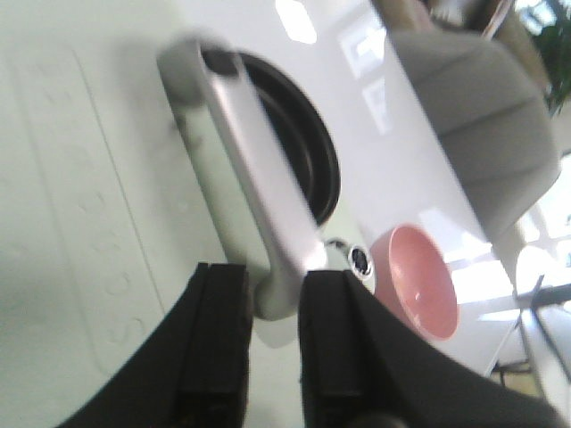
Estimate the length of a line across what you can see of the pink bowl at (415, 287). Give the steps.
Actual size ≈ 13.0 cm
Opposite edges: (386, 233), (440, 339)
Size in the image = √((440 - 386)² + (339 - 233)²) = 119 px
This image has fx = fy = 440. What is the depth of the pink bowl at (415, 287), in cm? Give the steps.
Depth = focal length × actual size / size in the image = 440 × 13.0 / 119 = 48.1 cm
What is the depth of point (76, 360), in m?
0.158
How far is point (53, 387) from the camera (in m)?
0.152
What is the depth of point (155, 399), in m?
0.067
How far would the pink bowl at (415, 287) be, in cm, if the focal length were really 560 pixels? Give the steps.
Depth = focal length × actual size / size in the image = 560 × 13.0 / 119 = 61.2 cm
